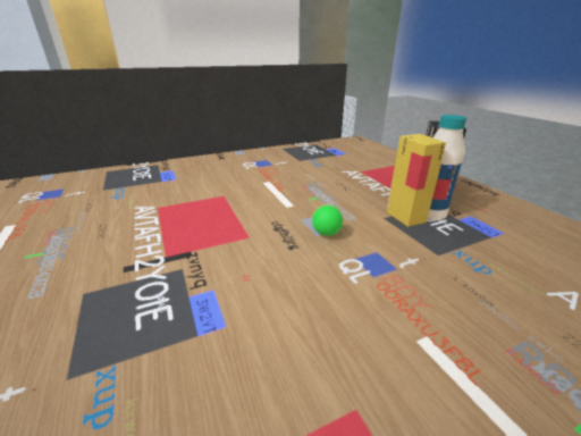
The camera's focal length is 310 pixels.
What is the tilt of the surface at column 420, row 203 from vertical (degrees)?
0 degrees.
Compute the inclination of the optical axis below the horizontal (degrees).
29 degrees.
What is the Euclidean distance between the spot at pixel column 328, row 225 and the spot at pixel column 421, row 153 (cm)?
14 cm.
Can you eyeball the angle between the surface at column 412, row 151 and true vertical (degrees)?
0 degrees.
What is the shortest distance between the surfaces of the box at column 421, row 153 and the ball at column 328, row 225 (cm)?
9 cm.
